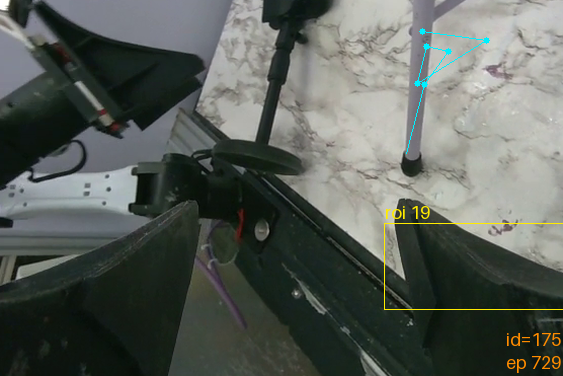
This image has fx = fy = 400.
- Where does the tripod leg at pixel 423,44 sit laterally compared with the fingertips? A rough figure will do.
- 3 inches right
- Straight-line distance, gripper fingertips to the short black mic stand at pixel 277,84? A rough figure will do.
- about 15 inches
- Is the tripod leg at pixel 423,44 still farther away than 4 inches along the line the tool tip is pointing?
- yes
